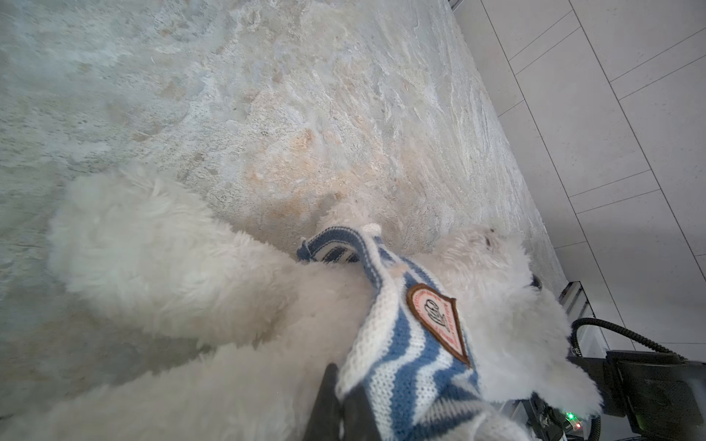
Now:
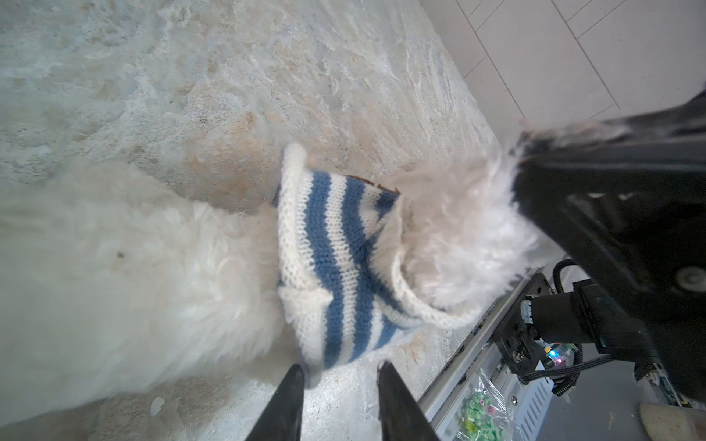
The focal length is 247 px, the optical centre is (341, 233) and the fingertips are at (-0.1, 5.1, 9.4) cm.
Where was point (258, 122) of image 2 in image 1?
[316, 141]
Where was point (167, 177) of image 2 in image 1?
[225, 191]
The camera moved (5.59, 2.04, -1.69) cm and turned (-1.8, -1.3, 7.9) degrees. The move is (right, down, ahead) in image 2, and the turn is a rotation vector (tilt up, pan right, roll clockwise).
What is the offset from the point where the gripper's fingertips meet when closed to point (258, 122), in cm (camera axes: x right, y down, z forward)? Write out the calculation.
In image 1: (316, 141)
Lens distortion: small
Without the rotation = (316, 141) rotated by (1.8, 1.3, -7.9) degrees = (308, 136)
Shift in x = 308 - 258 = 50 px
Pixels from centre = 308 - 341 = -33 px
Depth = (focal length * move right - pixels from centre * move ahead) / shift = (247 * 5.59 - (-33) * (-1.69)) / 50 = (1380.73 - 55.77) / 50 = 1324.96 / 50 = 26.5 cm
Right of the camera ~ -8.9 cm
Down from the camera ~ -11.2 cm
From the fingertips = (right, down, depth) - fingertips = (-8.9, -11.2, 26.5) - (-0.1, 5.1, 9.4) = (-8.8, -16.3, 17.1) cm
Between the fingers? no
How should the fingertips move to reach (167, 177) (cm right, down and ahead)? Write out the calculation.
In image 1: (225, 191)
Lens distortion: small
Without the rotation = (225, 191) rotated by (1.8, 1.3, -7.9) degrees = (226, 199)
Shift in x = 226 - 167 = 59 px
Pixels from centre = 226 - 341 = -115 px
Depth = (focal length * move right - pixels from centre * move ahead) / shift = (247 * 5.59 - (-115) * (-1.69)) / 59 = (1380.73 - 194.35) / 59 = 1186.38 / 59 = 20.1 cm
Right of the camera ~ -14.1 cm
Down from the camera ~ -4.4 cm
From the fingertips = (right, down, depth) - fingertips = (-14.1, -4.4, 20.1) - (-0.1, 5.1, 9.4) = (-14.0, -9.5, 10.7) cm
Between the fingers? no
